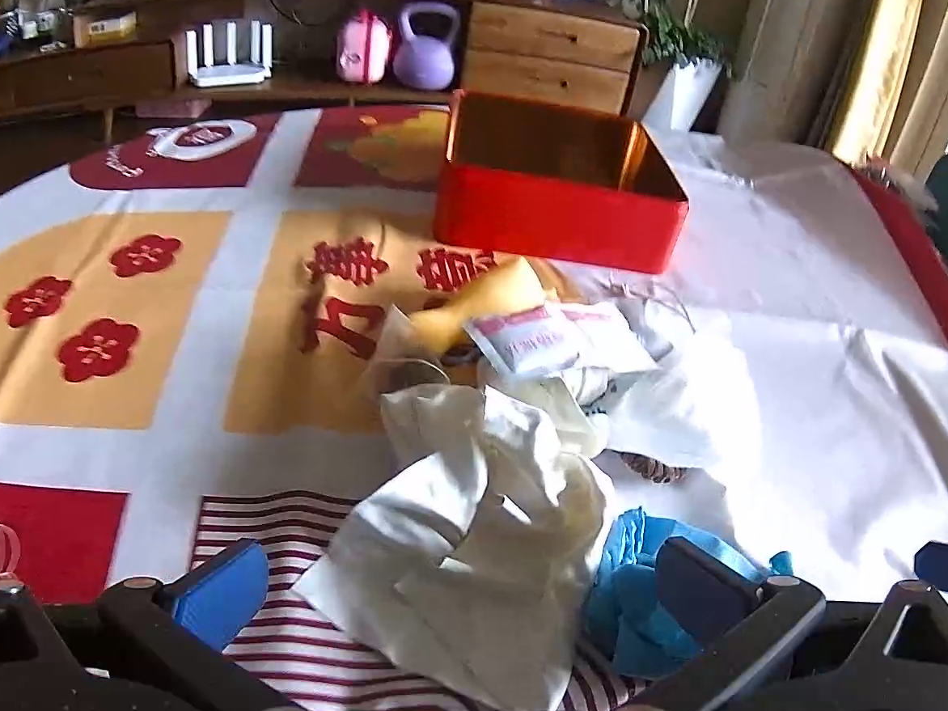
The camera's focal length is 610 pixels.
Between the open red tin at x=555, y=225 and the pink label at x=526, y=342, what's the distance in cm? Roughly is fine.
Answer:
17 cm
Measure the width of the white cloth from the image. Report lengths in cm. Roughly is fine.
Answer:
9 cm
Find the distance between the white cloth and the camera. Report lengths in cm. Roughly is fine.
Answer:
23 cm
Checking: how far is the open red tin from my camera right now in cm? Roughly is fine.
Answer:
41 cm
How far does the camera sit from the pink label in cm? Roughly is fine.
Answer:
27 cm
